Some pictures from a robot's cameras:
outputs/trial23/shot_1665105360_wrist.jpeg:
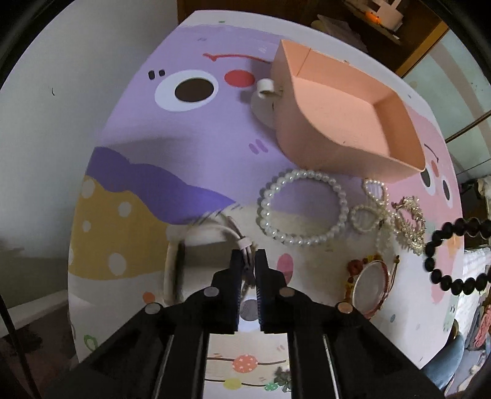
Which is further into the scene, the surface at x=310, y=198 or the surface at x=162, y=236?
I'd go with the surface at x=310, y=198.

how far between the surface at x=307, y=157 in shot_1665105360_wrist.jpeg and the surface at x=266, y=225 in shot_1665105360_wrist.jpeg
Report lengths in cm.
Best guess: 6.1 cm.

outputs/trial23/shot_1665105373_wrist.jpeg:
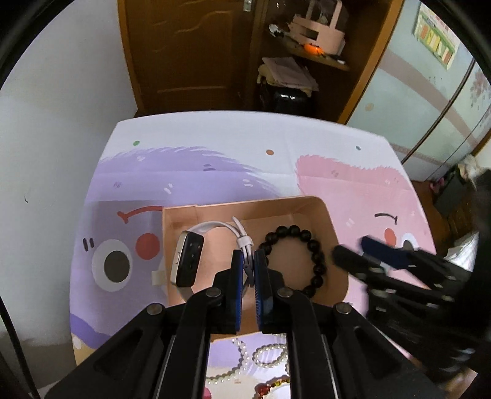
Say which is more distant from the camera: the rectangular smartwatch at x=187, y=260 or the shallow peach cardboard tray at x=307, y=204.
I'd go with the shallow peach cardboard tray.

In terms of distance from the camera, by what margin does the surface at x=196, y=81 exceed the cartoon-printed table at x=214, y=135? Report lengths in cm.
It's 81.0 cm farther away.

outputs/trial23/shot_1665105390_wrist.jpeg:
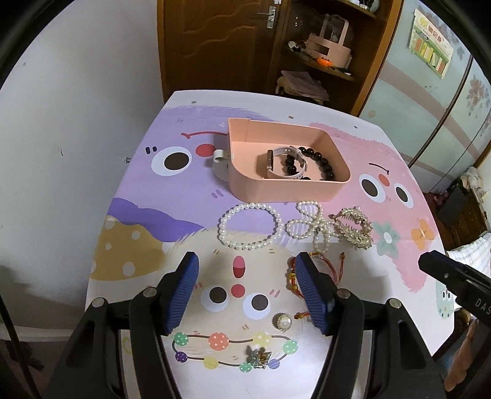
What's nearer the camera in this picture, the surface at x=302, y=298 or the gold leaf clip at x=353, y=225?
Should be the surface at x=302, y=298.

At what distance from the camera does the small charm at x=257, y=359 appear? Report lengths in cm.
The depth is 14.6 cm.

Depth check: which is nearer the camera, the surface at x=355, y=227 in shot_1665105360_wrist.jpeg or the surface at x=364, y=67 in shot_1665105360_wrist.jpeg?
Pretty sure it's the surface at x=355, y=227 in shot_1665105360_wrist.jpeg.

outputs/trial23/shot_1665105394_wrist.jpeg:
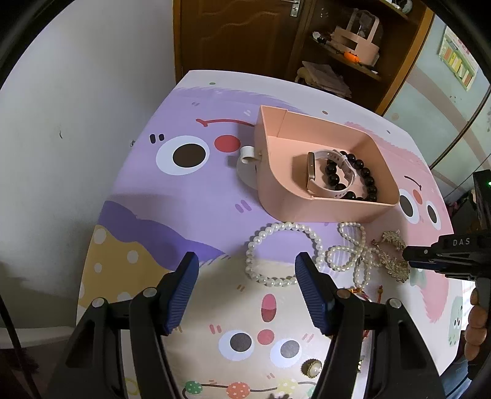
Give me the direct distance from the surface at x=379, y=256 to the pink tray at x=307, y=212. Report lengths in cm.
Looks like 11.9 cm.

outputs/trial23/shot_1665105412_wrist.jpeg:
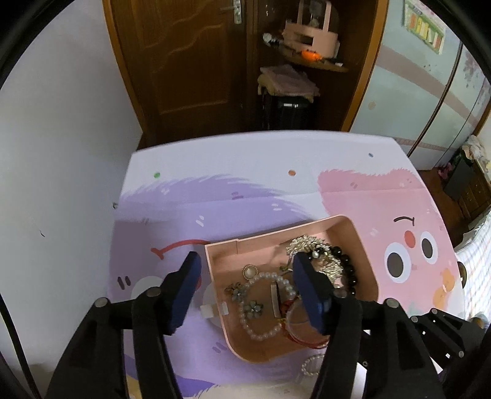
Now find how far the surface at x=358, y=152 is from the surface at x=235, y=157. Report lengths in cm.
The distance is about 25.7 cm.

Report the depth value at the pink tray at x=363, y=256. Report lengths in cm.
That's 18.7 cm.

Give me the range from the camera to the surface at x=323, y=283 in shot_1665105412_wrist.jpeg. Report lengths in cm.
About 8.2 cm.

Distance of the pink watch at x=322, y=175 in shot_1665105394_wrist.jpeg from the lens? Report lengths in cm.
It's roughly 22.1 cm from the lens.

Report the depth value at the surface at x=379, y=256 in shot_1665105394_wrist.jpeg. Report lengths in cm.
18.0 cm.

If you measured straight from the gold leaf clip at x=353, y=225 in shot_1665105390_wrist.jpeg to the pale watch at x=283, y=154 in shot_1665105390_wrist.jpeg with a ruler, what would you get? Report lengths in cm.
Roughly 16.0 cm in a straight line.

